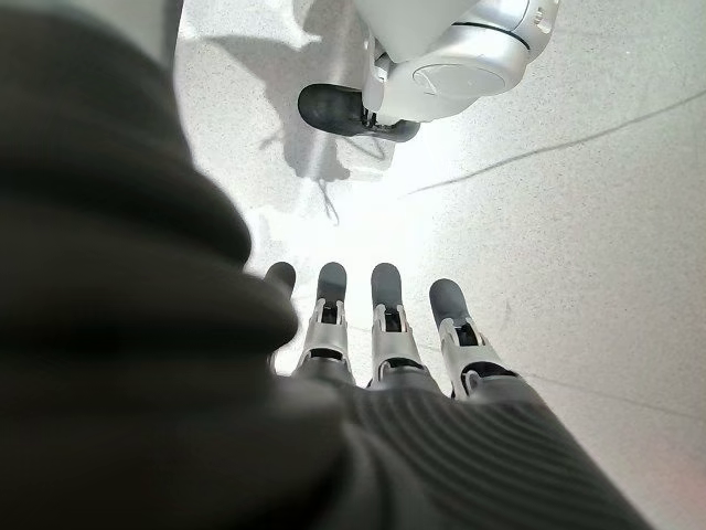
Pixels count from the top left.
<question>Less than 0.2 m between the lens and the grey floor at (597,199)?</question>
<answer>no</answer>
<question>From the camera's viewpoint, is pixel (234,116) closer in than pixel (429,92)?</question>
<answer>no</answer>
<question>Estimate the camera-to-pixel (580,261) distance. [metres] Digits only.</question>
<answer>0.520</answer>
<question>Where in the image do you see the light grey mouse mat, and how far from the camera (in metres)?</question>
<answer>not in the image</answer>
